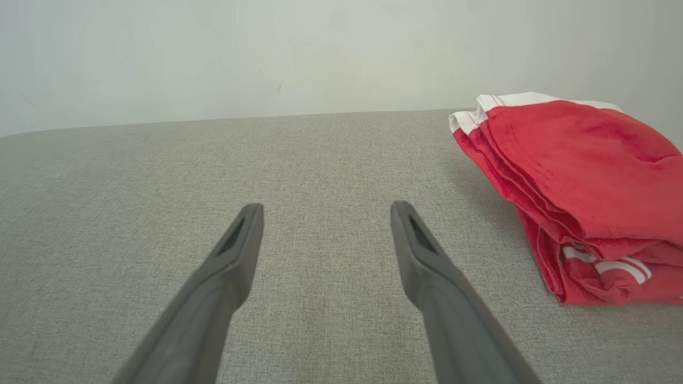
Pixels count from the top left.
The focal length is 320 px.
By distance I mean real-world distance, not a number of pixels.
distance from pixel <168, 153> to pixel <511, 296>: 39.6cm.
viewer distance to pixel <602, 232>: 17.7cm.
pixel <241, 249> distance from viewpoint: 8.7cm.
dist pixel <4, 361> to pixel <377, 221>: 28.3cm.
